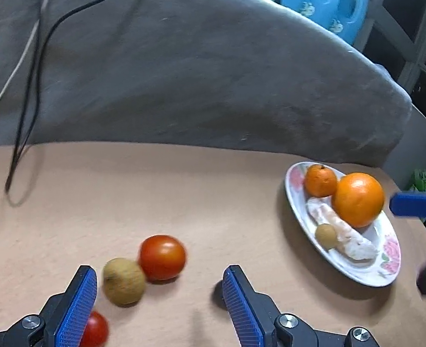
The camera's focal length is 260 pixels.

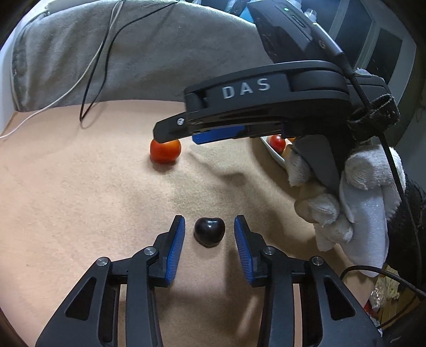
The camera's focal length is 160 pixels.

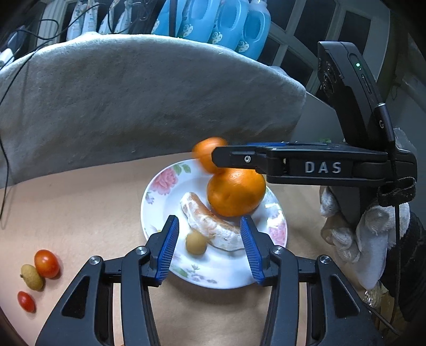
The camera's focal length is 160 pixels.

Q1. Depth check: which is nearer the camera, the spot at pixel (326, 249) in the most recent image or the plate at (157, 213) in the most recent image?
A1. The plate at (157, 213) in the most recent image.

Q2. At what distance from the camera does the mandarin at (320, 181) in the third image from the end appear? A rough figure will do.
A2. 277 mm.

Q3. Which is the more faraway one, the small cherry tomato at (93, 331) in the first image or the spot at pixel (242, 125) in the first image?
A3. The spot at pixel (242, 125) in the first image.

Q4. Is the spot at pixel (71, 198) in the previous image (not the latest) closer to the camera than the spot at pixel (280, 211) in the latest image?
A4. Yes.

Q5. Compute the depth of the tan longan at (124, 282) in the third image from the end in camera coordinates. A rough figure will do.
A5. 137 mm.

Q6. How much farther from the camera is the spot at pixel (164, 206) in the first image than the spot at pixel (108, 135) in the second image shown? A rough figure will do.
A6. 51 mm.

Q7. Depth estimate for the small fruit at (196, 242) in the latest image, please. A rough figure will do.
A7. 158 mm.

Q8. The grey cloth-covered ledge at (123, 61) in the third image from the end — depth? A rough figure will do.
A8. 211 mm.

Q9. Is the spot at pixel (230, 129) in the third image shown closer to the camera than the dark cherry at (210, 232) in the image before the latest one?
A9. No.

